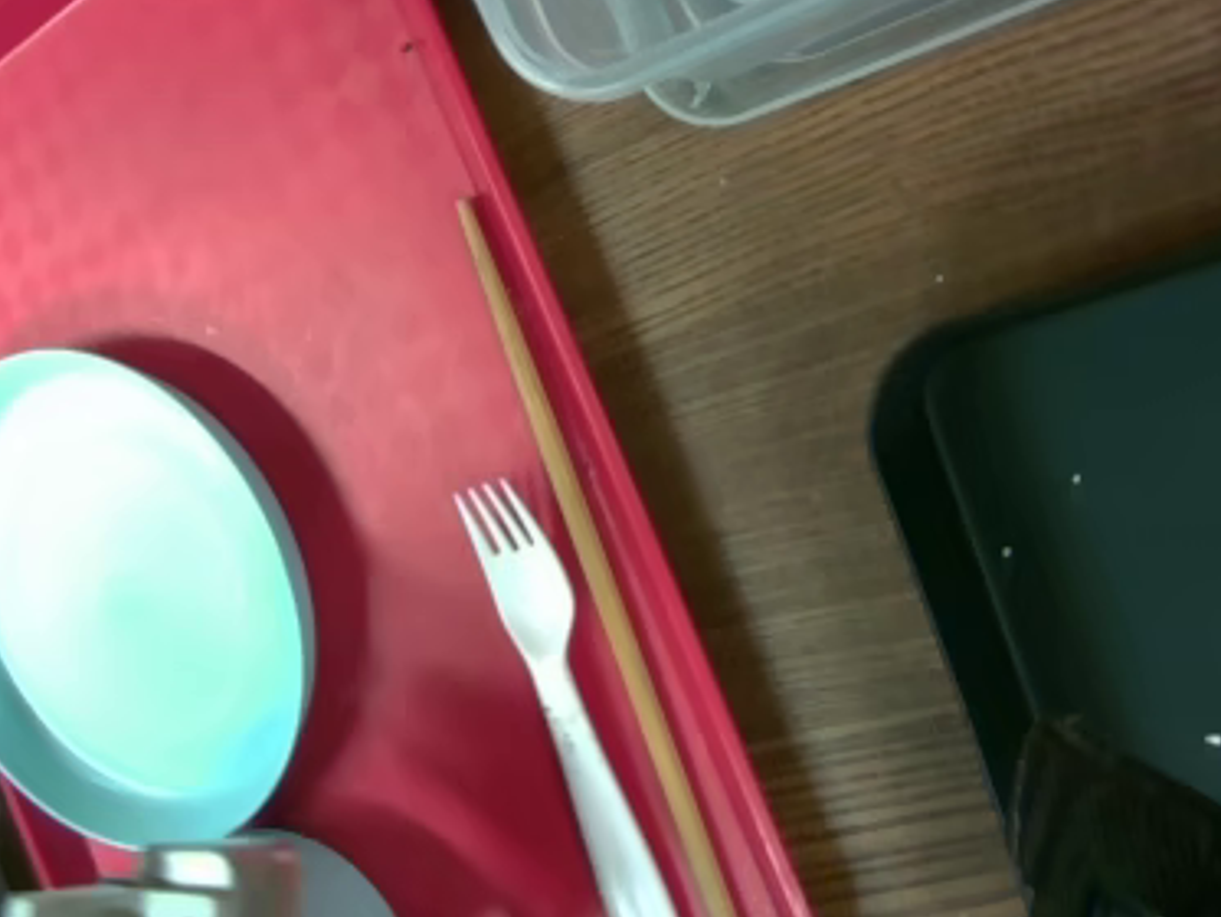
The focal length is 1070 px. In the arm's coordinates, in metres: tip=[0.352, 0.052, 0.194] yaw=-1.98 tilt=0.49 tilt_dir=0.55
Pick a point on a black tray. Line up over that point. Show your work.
Black tray: pixel (1140, 427)
Where the gripper would land: (816, 398)
Gap right in the image ~ 0.074 m
Gap up in the image ~ 0.000 m
Image right, in the arm's axes = (cos(yaw), sin(yaw)) = (cos(-1.98), sin(-1.98)) = (-0.398, -0.917)
Image up, in the arm's axes = (-sin(yaw), cos(yaw)) = (0.917, -0.398)
Move = gap right * image right + gap up * image up = 0.074 * (-0.398, -0.917) + 0.000 * (0.917, -0.398) = (-0.029, -0.068) m
Goal = tip + move = (0.352, 0.052) + (-0.029, -0.068) = (0.323, -0.016) m
Length of the move = sqrt((-0.029)**2 + (-0.068)**2) = 0.074 m
Lined up to begin with (within 0.02 m)? 0.074 >= 0.02, so no
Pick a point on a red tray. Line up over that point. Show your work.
Red tray: pixel (152, 178)
Where the gripper would land: (816, 398)
Gap right in the image ~ -0.219 m
Gap up in the image ~ 0.060 m
Image right, in the arm's axes = (cos(yaw), sin(yaw)) = (cos(-1.98), sin(-1.98)) = (-0.398, -0.917)
Image up, in the arm's axes = (-sin(yaw), cos(yaw)) = (0.917, -0.398)
Move = gap right * image right + gap up * image up = -0.219 * (-0.398, -0.917) + 0.060 * (0.917, -0.398) = (0.142, 0.177) m
Goal = tip + move = (0.352, 0.052) + (0.142, 0.177) = (0.494, 0.229) m
Length of the move = sqrt(0.142**2 + 0.177**2) = 0.227 m
Lined up to begin with (within 0.02 m)? 0.227 >= 0.02, so no
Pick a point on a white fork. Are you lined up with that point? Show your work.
White fork: pixel (528, 581)
Where the gripper would land: (816, 398)
Gap right in the image ~ -0.079 m
Gap up in the image ~ -0.059 m
Image right, in the arm's axes = (cos(yaw), sin(yaw)) = (cos(-1.98), sin(-1.98)) = (-0.398, -0.917)
Image up, in the arm's axes = (-sin(yaw), cos(yaw)) = (0.917, -0.398)
Move = gap right * image right + gap up * image up = -0.079 * (-0.398, -0.917) + (-0.059) * (0.917, -0.398) = (-0.023, 0.096) m
Goal = tip + move = (0.352, 0.052) + (-0.023, 0.096) = (0.329, 0.148) m
Length of the move = sqrt((-0.023)**2 + 0.096**2) = 0.099 m
Lined up (within 0.02 m)? 0.099 >= 0.02, so no
